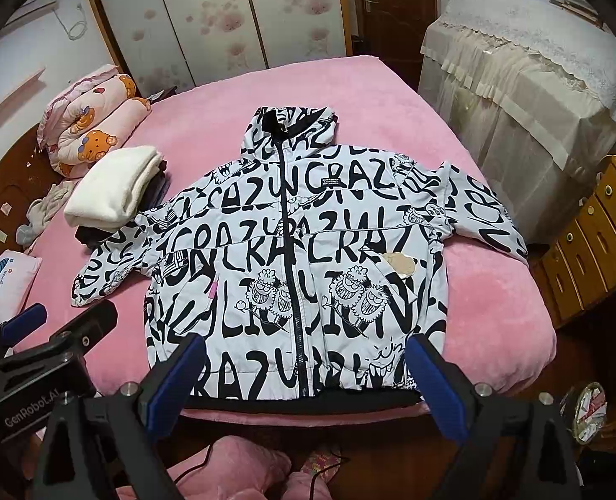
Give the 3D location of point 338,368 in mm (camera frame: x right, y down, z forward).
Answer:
(45, 174, 349)

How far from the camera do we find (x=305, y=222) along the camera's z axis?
0.53 m

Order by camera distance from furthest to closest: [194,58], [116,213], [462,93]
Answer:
[194,58]
[462,93]
[116,213]

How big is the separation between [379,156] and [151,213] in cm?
61.2

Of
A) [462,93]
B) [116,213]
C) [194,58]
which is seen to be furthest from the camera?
[194,58]

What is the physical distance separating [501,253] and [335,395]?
0.42 meters

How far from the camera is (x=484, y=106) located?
88.9 centimetres

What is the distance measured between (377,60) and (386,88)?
586mm

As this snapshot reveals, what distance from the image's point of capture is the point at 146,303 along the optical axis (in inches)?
17.72

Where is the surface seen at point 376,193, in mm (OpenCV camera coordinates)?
(146, -120, 527)

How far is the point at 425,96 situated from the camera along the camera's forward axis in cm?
156.1

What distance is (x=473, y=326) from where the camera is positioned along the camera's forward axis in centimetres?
34.8

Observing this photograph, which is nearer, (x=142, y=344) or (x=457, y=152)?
(x=142, y=344)

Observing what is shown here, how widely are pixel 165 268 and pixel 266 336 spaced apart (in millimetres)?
282

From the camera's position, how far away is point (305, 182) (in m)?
0.60

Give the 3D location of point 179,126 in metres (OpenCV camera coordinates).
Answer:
(-0.615, -0.605, 1.024)

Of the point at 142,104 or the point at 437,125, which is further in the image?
the point at 142,104

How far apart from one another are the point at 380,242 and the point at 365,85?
0.86m

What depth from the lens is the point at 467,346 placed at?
0.33 metres

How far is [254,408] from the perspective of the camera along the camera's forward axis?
350mm

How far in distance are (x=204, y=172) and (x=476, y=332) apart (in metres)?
0.80

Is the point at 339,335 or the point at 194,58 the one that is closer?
the point at 339,335

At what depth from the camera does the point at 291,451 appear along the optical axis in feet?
2.23
